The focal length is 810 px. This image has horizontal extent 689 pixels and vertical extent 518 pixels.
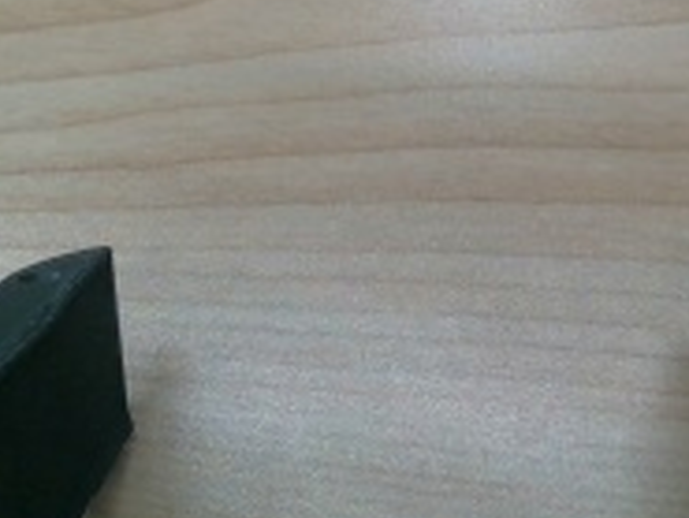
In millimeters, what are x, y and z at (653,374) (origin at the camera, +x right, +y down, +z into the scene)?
(40, 15, 104)

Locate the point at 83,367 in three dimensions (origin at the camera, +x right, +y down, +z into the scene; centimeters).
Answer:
(-2.5, 1.0, 7.9)

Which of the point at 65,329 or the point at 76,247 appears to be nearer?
the point at 65,329

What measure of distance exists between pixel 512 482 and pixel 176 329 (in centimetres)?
4.8

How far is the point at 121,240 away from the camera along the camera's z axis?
0.116 meters

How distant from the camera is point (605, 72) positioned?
12.7 cm

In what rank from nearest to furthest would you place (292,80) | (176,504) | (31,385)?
(31,385), (176,504), (292,80)

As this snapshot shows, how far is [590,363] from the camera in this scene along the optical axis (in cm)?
10.5

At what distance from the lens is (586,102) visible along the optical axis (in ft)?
0.410

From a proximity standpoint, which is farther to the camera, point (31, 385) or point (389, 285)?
point (389, 285)

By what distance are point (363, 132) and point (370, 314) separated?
0.099 ft

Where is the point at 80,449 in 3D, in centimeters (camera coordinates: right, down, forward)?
(-2.6, 1.8, 7.9)

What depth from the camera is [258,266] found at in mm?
113

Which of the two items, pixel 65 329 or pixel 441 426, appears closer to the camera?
pixel 65 329

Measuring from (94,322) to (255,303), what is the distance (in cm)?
3.1

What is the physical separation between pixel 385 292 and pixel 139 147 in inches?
1.74

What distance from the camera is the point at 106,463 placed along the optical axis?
9.4 cm

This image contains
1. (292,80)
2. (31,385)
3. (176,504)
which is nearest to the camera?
(31,385)

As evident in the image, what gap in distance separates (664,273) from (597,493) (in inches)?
1.28

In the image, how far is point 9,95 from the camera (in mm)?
129

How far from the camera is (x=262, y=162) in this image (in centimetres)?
12.1

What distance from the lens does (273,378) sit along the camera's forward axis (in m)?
0.106
